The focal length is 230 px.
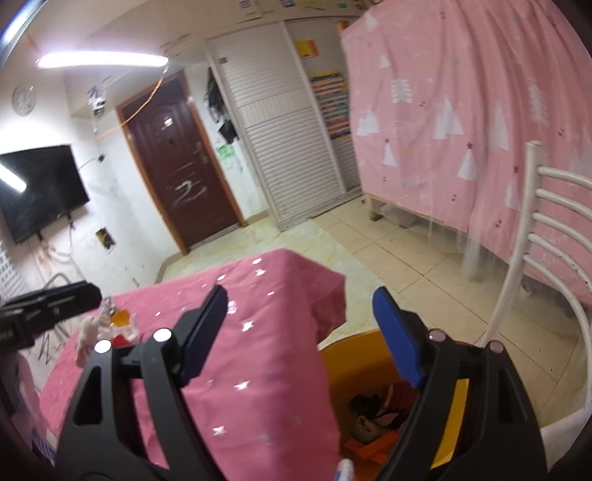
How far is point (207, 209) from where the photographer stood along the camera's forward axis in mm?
2478

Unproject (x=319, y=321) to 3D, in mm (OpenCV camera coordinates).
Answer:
(37, 171, 420)

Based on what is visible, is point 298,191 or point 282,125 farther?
point 298,191

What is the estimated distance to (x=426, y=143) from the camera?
3.251 ft

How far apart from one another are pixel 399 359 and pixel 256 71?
83.65 inches

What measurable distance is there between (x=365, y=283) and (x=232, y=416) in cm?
119.1

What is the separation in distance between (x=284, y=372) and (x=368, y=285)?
1.133 metres

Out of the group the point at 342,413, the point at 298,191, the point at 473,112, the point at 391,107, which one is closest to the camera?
the point at 342,413

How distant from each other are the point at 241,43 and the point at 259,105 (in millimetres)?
668

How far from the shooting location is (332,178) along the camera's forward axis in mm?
2149

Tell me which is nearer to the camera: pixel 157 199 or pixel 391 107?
pixel 391 107

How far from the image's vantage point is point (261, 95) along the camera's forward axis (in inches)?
65.71

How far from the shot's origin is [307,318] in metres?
0.273

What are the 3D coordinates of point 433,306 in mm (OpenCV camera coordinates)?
(635, 350, 916)

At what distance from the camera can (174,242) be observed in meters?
2.439

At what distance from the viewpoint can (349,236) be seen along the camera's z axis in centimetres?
170.2

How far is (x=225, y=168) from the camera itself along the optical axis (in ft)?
7.734

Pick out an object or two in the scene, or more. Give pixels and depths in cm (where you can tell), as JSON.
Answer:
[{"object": "orange block", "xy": [370, 446]}, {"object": "yellow bin", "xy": [355, 363], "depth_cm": 30.6}, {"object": "white slatted chair", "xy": [532, 240]}]
